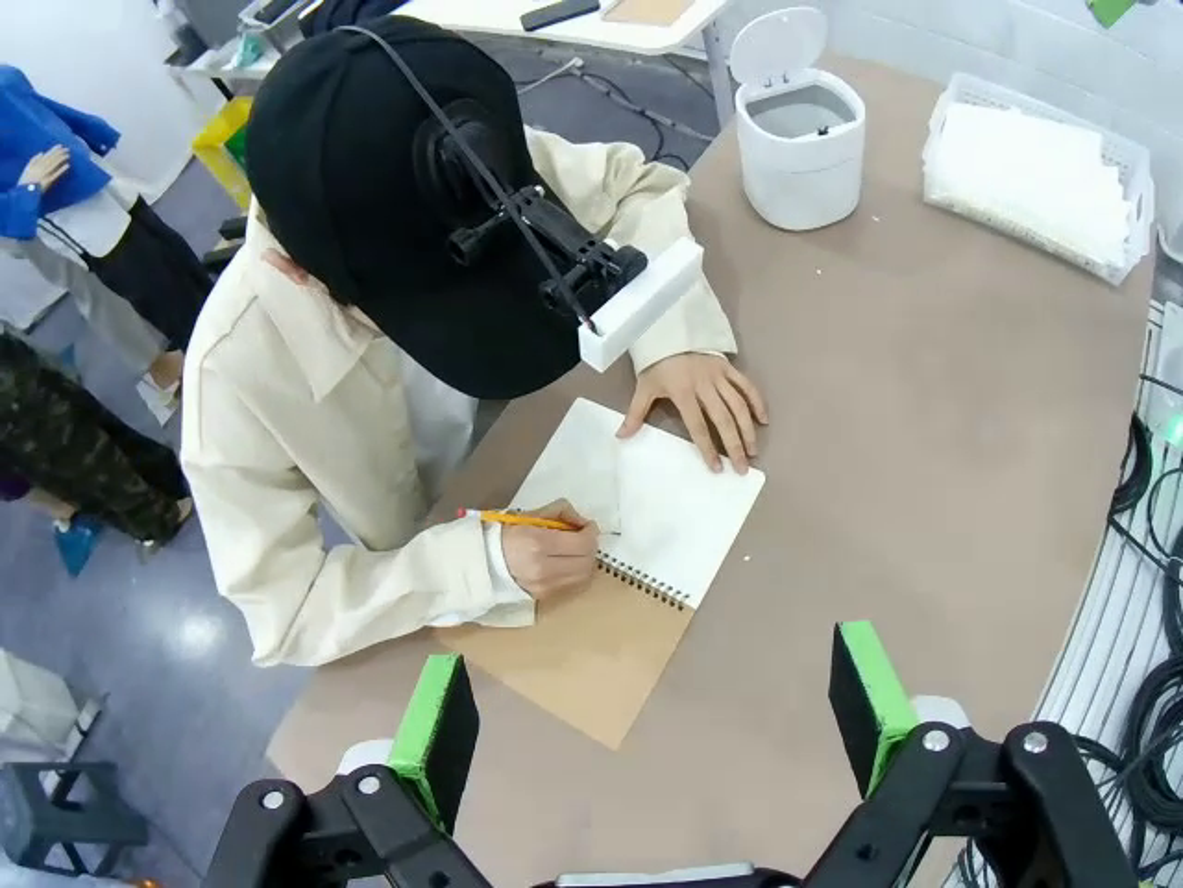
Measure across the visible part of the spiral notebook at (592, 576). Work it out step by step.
Real span ≈ 28.0 cm
Edge pixels: (525, 696), (673, 436)
Span in the image = √((673 - 525)² + (696 - 436)²) = 299 px
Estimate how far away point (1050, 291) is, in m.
0.61
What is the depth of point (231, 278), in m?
0.50
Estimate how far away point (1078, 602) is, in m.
0.48
